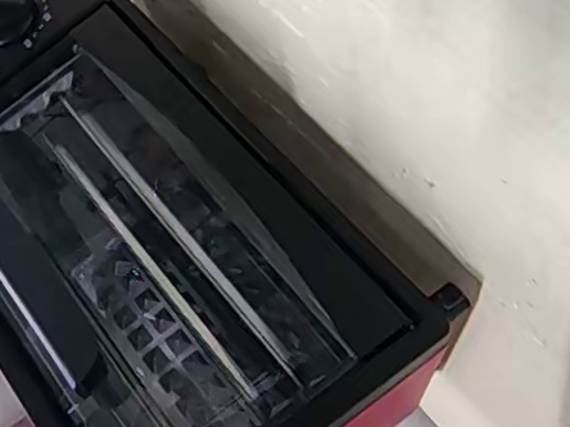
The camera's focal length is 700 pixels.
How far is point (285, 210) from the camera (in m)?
0.33
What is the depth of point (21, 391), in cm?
32.2
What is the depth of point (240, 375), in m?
0.31
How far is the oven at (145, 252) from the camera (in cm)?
33.6
